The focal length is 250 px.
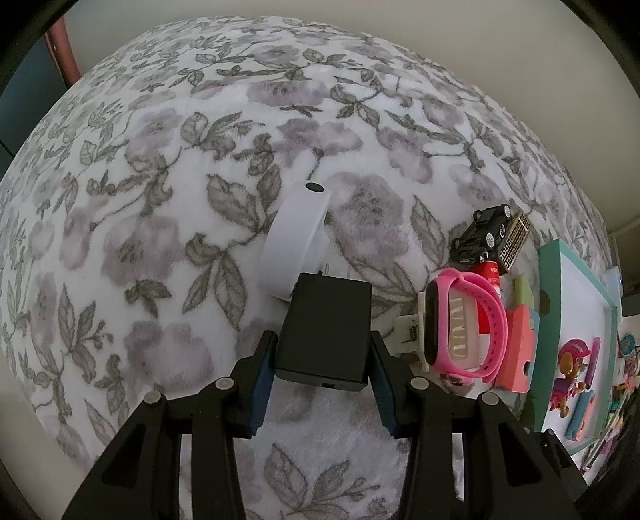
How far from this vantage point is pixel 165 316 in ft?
0.421

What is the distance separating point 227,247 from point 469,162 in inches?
9.33

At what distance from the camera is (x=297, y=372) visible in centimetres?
9.5

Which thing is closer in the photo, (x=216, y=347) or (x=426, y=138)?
(x=216, y=347)

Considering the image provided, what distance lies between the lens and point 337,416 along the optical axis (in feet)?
0.419

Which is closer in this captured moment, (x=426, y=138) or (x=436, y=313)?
(x=436, y=313)

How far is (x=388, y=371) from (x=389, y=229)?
105 millimetres

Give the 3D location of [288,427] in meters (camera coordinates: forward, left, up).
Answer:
(0.122, 0.018, -0.089)

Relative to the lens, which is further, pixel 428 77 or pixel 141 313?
pixel 428 77

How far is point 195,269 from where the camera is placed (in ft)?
0.453

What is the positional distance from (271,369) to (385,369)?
47mm

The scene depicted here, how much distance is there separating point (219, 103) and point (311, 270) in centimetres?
18.4

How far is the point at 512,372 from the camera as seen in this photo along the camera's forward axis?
0.129 m

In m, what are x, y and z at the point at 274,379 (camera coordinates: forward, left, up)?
(0.129, 0.025, -0.059)

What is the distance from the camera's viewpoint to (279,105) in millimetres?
182

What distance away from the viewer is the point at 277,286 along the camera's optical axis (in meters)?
0.116

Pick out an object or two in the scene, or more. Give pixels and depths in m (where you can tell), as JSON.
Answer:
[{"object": "black charger", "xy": [326, 326], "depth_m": 0.104}, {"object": "white ring", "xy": [294, 244]}]

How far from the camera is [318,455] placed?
0.392ft
